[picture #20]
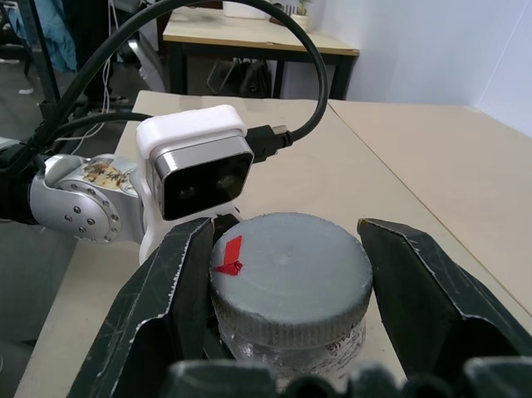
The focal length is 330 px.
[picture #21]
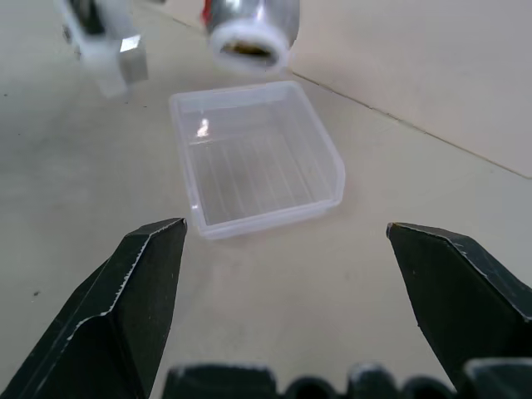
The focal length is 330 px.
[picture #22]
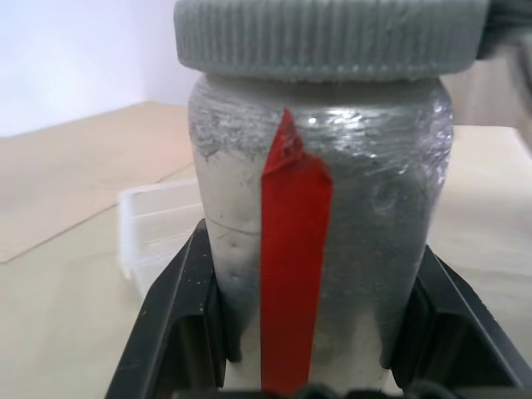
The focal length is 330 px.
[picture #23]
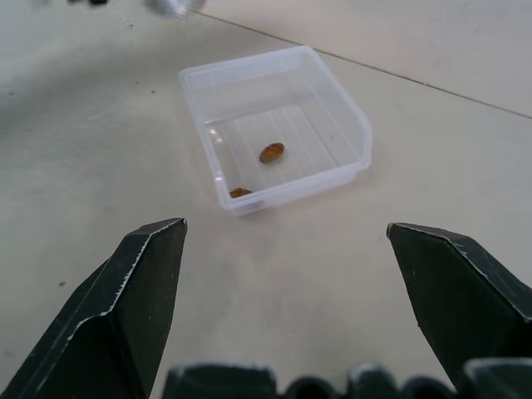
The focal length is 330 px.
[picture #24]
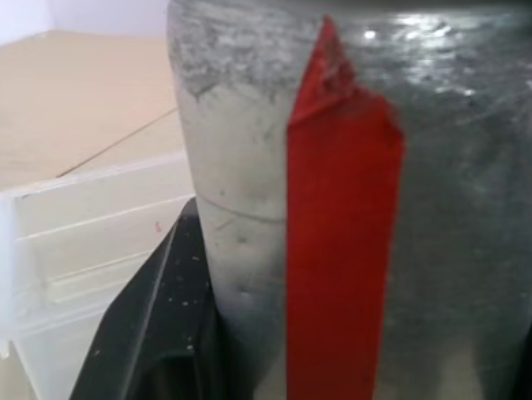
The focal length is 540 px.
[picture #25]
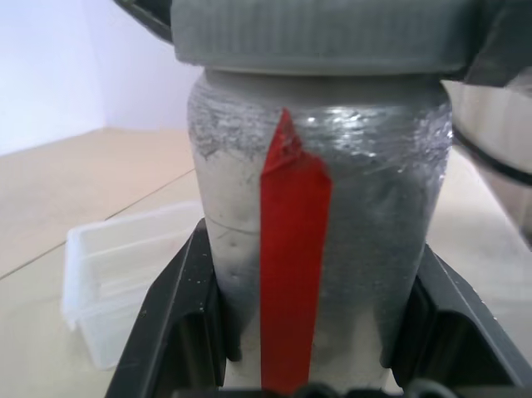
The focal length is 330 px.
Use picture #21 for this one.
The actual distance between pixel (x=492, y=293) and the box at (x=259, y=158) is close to 21.8 centimeters.
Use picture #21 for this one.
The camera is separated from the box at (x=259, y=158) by 26.9 centimeters.
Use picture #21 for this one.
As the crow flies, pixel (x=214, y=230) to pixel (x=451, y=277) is 15.9 centimeters.
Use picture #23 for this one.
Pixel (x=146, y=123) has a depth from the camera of 26.3 centimeters.
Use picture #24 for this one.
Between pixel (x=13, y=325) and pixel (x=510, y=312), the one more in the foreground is pixel (x=510, y=312).
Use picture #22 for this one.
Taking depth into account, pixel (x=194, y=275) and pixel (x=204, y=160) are 2.3 centimeters apart.
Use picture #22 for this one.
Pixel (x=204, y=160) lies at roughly 6.1 centimeters from the camera.
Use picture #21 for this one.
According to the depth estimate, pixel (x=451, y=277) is 7.2 centimeters from the camera.
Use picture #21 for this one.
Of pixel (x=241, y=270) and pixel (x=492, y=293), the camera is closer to pixel (x=492, y=293).
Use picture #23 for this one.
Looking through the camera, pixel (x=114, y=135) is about 25.5 centimeters away.
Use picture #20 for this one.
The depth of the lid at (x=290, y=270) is 8.8 centimeters.
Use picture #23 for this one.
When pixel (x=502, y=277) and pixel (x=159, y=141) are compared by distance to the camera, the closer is pixel (x=502, y=277).
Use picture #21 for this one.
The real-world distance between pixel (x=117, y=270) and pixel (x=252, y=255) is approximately 15.7 centimeters.
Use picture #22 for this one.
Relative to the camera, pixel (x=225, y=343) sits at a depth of 7.0 centimeters.
